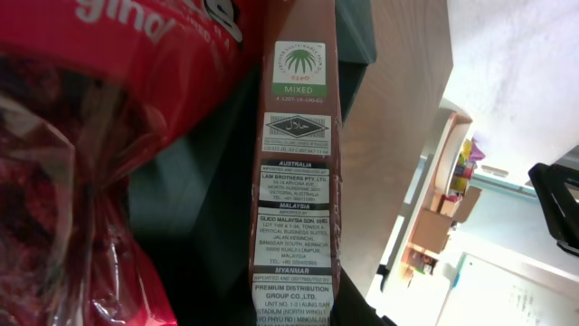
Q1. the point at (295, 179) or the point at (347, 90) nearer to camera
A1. Pretty sure it's the point at (295, 179).

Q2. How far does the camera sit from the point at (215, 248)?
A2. I'd say 18.8 cm.

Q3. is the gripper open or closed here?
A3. can't tell from this view

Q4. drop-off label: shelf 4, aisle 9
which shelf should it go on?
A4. it should go on shelf 4.

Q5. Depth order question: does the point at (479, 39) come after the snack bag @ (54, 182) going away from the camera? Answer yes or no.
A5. Yes

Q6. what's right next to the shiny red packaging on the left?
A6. a narrow brown packet with white printed labels is next to it.

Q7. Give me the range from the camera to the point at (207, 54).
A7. The point at (207, 54) sits about 7.6 cm away.

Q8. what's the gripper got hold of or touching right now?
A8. it's hard to tell from this view, but a brown packet with white labels is right up close to the camera.

